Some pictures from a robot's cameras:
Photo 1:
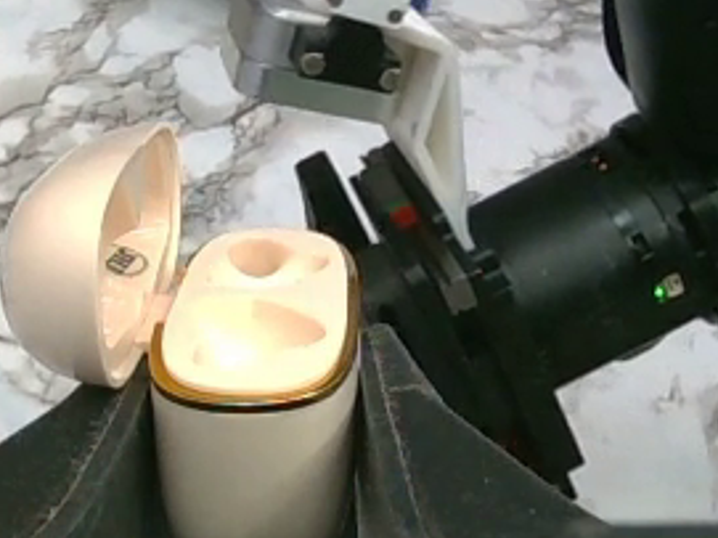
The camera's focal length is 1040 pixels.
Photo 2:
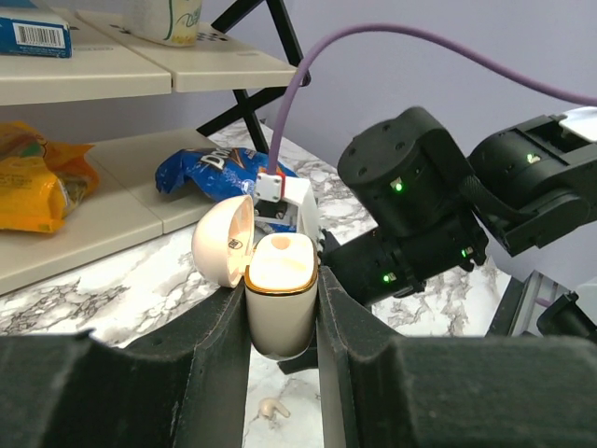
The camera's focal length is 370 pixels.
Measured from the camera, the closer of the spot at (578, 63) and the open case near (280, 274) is the open case near (280, 274).
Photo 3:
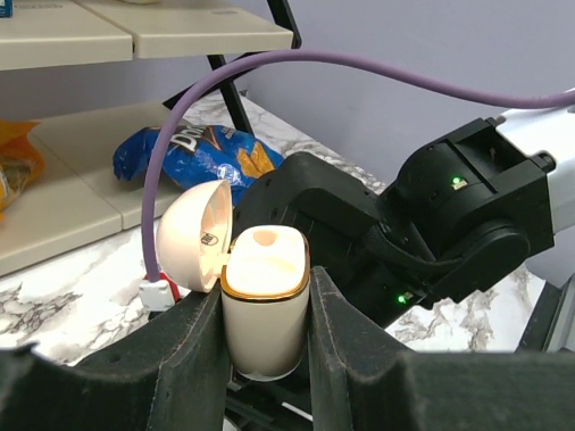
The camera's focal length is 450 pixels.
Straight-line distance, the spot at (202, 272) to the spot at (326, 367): 5 cm.
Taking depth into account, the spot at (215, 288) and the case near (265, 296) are 2 cm apart.
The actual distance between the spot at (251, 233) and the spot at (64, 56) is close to 32 cm.
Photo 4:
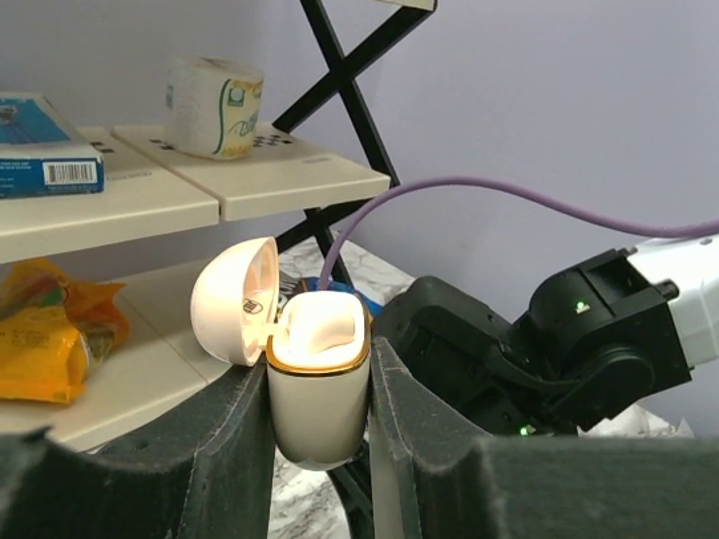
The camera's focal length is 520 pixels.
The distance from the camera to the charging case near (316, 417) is 10 cm.
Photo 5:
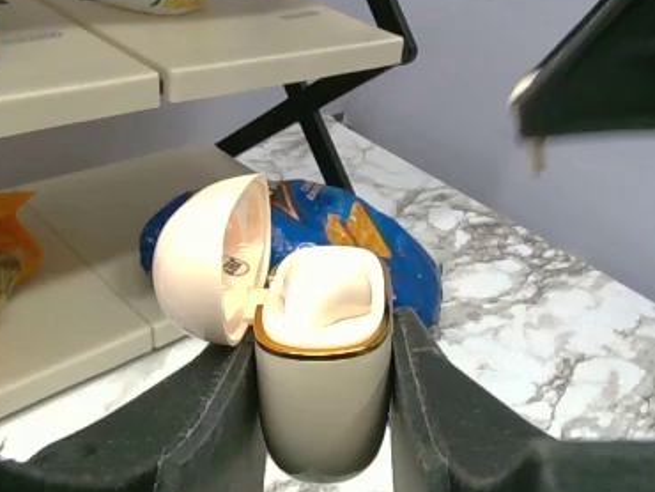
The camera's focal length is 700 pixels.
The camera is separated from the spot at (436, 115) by 92 cm.
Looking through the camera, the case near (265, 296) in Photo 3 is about 10 cm away.
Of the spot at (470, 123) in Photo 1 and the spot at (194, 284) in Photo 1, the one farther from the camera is the spot at (470, 123) in Photo 1.
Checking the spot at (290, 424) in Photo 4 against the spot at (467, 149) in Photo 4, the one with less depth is the spot at (290, 424) in Photo 4.
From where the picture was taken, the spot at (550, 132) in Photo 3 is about 24 cm away.
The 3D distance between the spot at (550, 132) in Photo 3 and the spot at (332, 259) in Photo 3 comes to 14 cm.
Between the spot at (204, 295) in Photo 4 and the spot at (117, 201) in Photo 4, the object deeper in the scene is the spot at (117, 201) in Photo 4.
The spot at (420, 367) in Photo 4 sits 29 cm from the camera.
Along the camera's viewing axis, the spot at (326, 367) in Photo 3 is 7 cm out.
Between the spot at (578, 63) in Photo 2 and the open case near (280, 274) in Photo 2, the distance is 71 cm.
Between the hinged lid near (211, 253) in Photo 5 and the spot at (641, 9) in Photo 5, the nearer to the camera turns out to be the hinged lid near (211, 253) in Photo 5.
